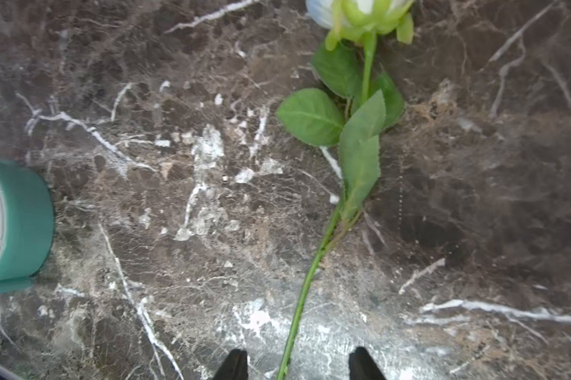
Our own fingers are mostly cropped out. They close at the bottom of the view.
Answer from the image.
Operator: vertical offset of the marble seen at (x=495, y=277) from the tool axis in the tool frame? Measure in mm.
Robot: 21 down
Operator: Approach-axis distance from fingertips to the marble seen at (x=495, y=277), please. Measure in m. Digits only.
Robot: 0.073
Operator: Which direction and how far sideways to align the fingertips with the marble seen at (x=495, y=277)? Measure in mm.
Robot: 130 right
